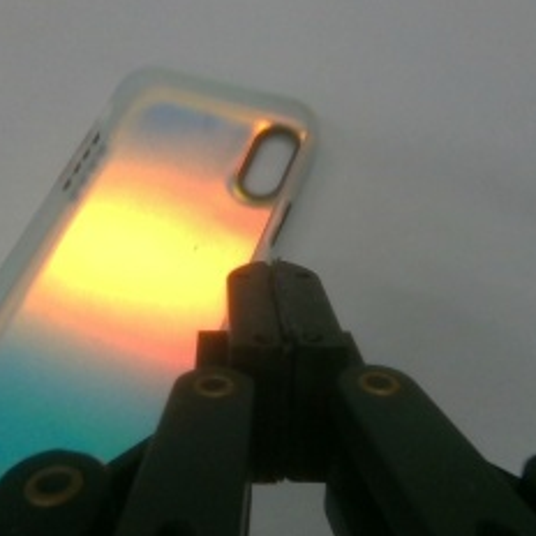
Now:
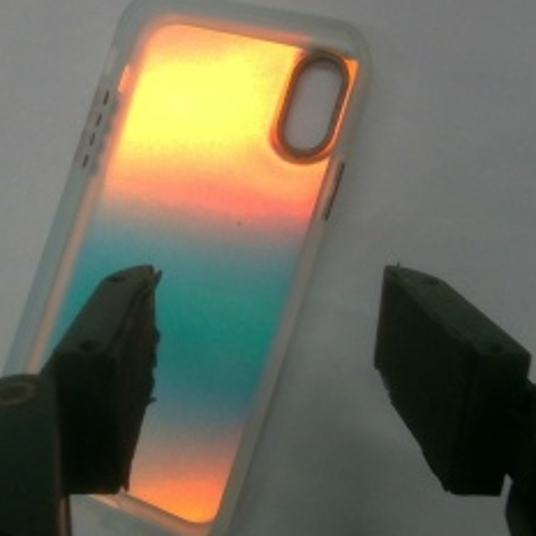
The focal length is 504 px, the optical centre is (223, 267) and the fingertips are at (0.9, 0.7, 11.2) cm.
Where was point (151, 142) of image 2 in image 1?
[126, 178]
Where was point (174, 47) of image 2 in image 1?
[160, 111]
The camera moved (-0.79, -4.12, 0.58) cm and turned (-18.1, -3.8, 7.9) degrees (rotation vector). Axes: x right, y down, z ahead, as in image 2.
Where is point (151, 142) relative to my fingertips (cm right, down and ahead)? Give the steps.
Same point in image 1: (126, 178)
Lens distortion: small
With the camera's turn undone = (126, 178) rotated by (18.1, 3.8, -7.9) degrees = (128, 15)
Disparity in y = 15 - 142 = -127 px
Pixels from centre = 15 - 267 = -252 px
Depth = (focal length · move down - pixels from centre · move ahead) / disparity = (504 · (-4.12) - (-252) · 0.58) / (-127) = (-2076.48 - (-146.16)) / (-127) = -1930.32 / (-127) = 15.2 cm
Right of the camera = (x - centre x) · depth / focal length = (151 - 223) · 15.2 / 504 = -2.2 cm
Down from the camera = (y - centre y) · depth / focal length = (142 - 267) · 15.2 / 504 = -3.8 cm
From the fingertips = (right, down, depth) - fingertips = (-2.2, -3.8, 15.2) - (0.9, 0.7, 11.2) = (-3.1, -4.5, 4.0) cm
Is that point where the fingertips would close? no
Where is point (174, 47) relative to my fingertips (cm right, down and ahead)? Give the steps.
Same point in image 1: (160, 111)
Lens distortion: small
With the camera's turn undone = (160, 111) rotated by (18.1, 3.8, -7.9) degrees = (150, -77)
Disparity in y = -77 - 47 = -124 px
Pixels from centre = -77 - 267 = -344 px
Depth = (focal length · move down - pixels from centre · move ahead) / disparity = (504 · (-4.12) - (-344) · 0.58) / (-124) = (-2076.48 - (-199.52)) / (-124) = -1876.96 / (-124) = 15.1 cm
Right of the camera = (x - centre x) · depth / focal length = (174 - 223) · 15.1 / 504 = -1.5 cm
Down from the camera = (y - centre y) · depth / focal length = (47 - 267) · 15.1 / 504 = -6.6 cm
From the fingertips = (right, down, depth) - fingertips = (-1.5, -6.6, 15.1) - (0.9, 0.7, 11.2) = (-2.4, -7.3, 3.9) cm
Is that point where the fingertips would close? no
